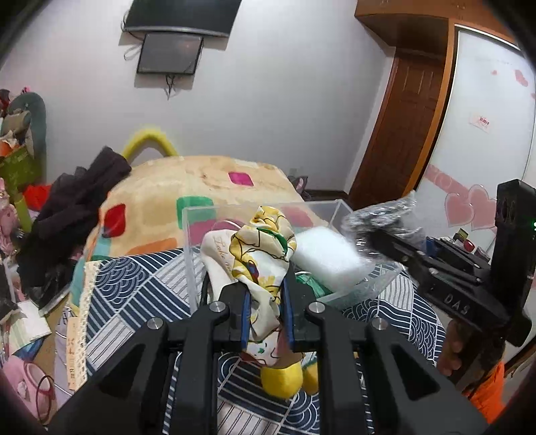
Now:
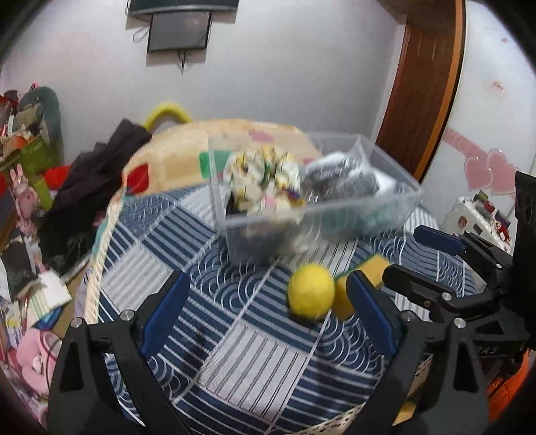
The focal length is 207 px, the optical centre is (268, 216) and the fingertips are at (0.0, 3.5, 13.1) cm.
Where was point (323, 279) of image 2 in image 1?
[293, 373]
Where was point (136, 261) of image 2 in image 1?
[116, 332]
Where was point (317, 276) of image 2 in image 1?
[287, 374]
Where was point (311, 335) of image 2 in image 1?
[282, 407]
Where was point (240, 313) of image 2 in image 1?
[217, 390]
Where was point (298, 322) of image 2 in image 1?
[271, 399]
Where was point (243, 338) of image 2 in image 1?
[221, 411]
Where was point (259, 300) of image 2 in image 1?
[234, 379]
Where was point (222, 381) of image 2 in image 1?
out of view
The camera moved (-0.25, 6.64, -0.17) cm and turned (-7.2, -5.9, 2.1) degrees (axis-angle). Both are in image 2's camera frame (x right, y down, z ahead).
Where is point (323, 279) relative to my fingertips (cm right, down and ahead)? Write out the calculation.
Match in image 1: (293, 373)
Lens distortion: too large to triangulate
Estimated depth ≈ 15.9 cm
Right of the camera ≈ 4.5 cm
Down from the camera ≈ 5.1 cm
Offset = (right, down, depth) − fingertips = (4.5, 5.1, 15.9) − (0.0, 3.5, 13.1) = (4.5, 1.6, 2.8) cm
Would the fingertips close on that exact spot? no
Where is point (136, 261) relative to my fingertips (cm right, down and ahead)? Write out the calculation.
Match in image 1: (116, 332)
Lens distortion: too large to triangulate
Estimated depth ≈ 19.1 cm
Right of the camera ≈ -14.6 cm
Down from the camera ≈ 5.0 cm
Offset = (right, down, depth) − fingertips = (-14.6, 5.0, 19.1) − (0.0, 3.5, 13.1) = (-14.6, 1.5, 6.0) cm
Would the fingertips close on that exact spot? no
